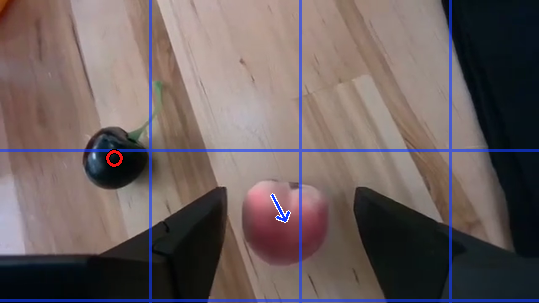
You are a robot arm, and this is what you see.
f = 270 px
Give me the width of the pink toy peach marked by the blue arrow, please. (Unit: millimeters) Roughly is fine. roughly 31 millimetres
